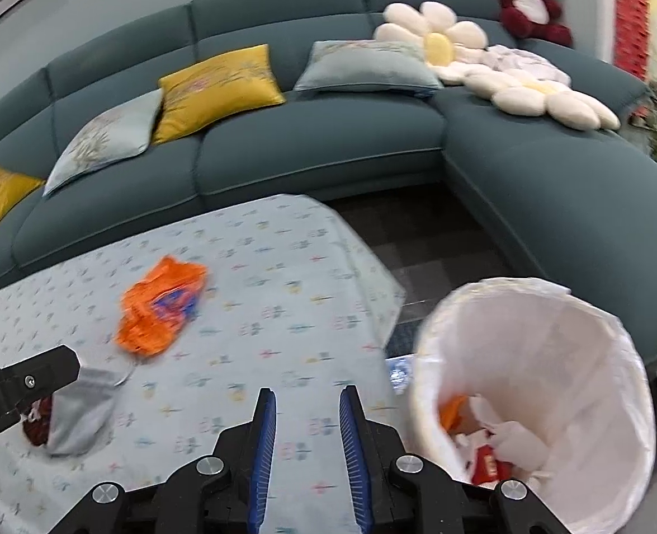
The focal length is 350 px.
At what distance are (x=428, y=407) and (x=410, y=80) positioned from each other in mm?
962

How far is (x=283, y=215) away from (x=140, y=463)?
1.205ft

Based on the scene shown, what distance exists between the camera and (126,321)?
350 mm

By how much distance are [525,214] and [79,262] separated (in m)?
0.84

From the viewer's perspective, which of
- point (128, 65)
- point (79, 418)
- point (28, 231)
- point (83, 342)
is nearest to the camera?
point (79, 418)

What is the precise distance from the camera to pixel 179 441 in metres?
0.26

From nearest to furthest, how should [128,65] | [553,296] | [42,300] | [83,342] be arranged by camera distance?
[553,296] → [83,342] → [42,300] → [128,65]

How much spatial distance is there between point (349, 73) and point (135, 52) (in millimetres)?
945

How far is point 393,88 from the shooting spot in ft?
3.14

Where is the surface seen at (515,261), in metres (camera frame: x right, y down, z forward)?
(0.407, -0.024, 0.680)

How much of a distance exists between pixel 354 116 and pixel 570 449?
0.89 meters

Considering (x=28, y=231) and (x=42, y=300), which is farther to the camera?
(x=28, y=231)

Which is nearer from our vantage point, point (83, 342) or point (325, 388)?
point (325, 388)

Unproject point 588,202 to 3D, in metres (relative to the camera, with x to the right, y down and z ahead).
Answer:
(0.500, -0.143, 0.524)

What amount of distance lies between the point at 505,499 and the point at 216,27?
159.5cm

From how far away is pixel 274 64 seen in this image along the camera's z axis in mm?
1170

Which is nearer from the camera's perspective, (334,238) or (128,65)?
(334,238)

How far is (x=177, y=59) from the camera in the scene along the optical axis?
3.771 feet

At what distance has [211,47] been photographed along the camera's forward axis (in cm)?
115.4

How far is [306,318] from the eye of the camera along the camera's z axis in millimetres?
349

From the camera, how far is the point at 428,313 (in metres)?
0.89

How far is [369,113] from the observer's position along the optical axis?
90.4 cm

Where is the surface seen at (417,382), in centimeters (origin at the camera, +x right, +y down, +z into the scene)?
(7.0, 8.7, 25.0)
